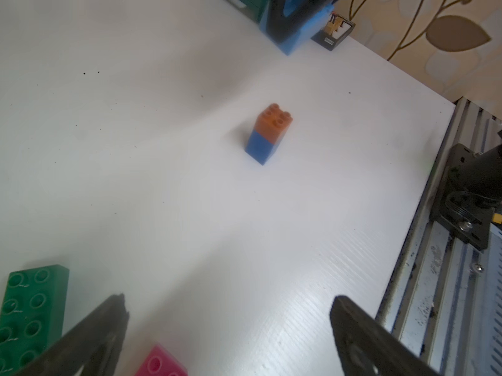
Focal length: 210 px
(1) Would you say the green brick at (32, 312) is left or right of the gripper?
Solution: Left
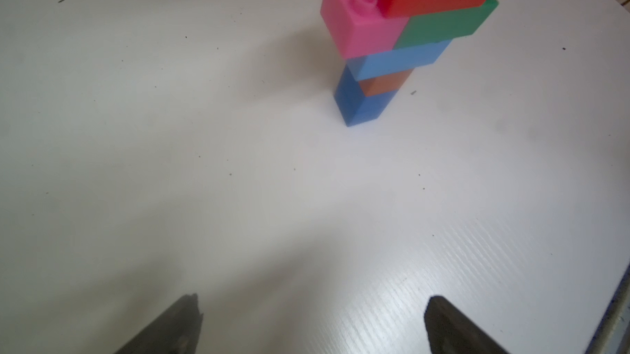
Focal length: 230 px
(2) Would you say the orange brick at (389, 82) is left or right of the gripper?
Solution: Right
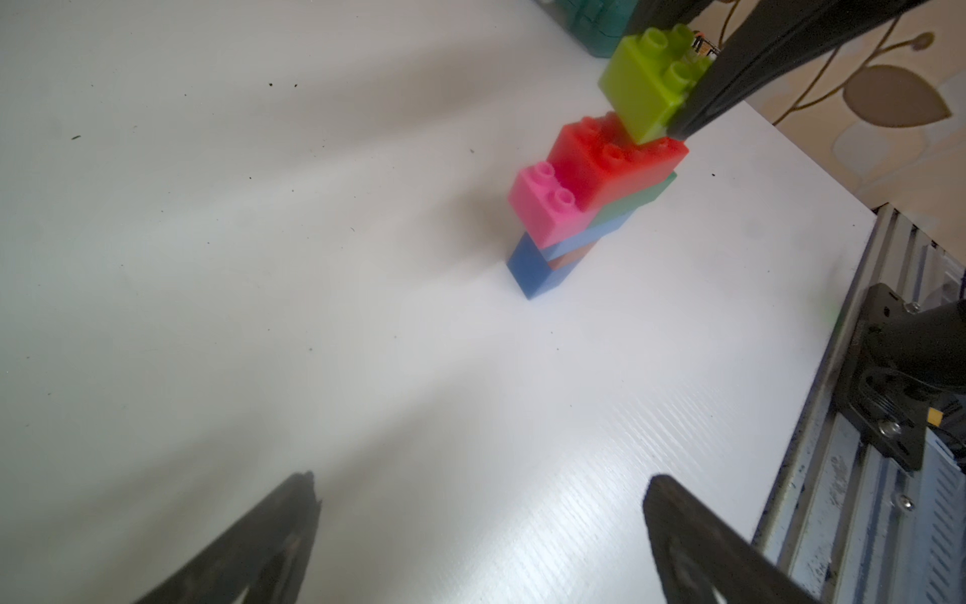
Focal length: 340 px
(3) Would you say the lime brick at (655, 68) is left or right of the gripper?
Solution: Right
